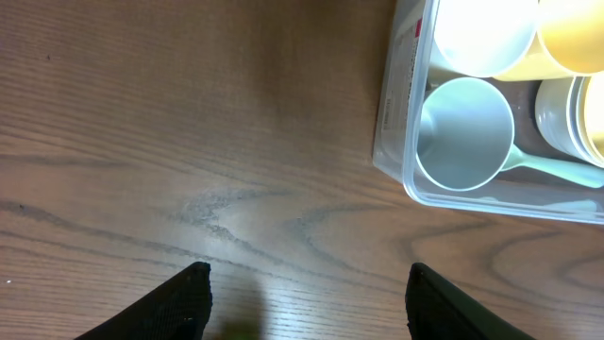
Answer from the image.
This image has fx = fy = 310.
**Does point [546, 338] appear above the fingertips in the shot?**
no

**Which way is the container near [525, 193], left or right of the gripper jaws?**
right

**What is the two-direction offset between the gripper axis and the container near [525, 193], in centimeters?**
right: 23 / down: 9

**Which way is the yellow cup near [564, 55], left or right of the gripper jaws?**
right

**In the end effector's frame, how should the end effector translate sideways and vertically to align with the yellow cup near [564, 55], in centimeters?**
right: 19 / up: 5

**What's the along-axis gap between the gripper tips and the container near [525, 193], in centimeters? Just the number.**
20

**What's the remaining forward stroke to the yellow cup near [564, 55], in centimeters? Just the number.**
17

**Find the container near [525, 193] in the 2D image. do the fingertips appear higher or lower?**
lower

